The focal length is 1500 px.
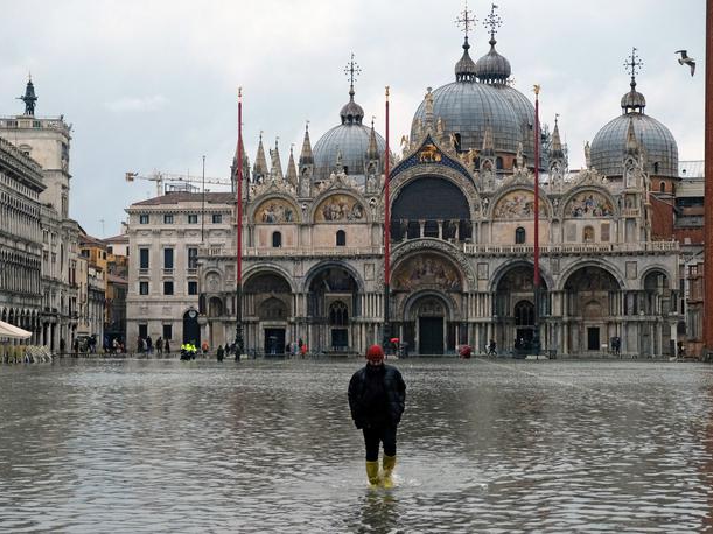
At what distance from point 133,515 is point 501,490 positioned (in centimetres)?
393

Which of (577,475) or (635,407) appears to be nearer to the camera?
(577,475)

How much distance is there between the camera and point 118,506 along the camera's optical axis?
45.1 feet

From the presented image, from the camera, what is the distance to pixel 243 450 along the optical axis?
19.4 meters

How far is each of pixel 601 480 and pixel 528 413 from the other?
37.6 ft

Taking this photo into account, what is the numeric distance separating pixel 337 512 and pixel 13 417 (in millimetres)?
13232

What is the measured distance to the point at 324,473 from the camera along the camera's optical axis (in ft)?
54.4

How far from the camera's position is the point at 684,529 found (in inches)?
482

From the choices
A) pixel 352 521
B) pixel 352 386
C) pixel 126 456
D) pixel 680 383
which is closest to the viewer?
pixel 352 521

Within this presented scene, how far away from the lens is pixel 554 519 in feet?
42.5

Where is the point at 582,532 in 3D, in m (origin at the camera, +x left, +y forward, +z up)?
(-1.84, 12.19, -2.16)

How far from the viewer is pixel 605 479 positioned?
15.9 meters

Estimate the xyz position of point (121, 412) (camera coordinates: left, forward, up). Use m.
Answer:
(4.24, 27.08, -2.63)

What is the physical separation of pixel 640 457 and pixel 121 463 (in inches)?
246

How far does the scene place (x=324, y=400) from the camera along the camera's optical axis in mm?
31875

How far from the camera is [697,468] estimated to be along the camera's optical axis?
55.6 feet

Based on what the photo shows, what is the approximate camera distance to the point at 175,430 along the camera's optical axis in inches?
891

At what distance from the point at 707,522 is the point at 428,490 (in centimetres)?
335

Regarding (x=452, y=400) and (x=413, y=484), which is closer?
(x=413, y=484)

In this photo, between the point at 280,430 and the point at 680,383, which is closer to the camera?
the point at 280,430

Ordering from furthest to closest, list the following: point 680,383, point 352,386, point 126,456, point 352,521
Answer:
point 680,383 > point 126,456 > point 352,386 > point 352,521

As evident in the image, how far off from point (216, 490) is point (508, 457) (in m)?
4.65

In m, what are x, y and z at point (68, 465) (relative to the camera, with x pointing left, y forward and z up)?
(3.32, 17.27, -2.29)
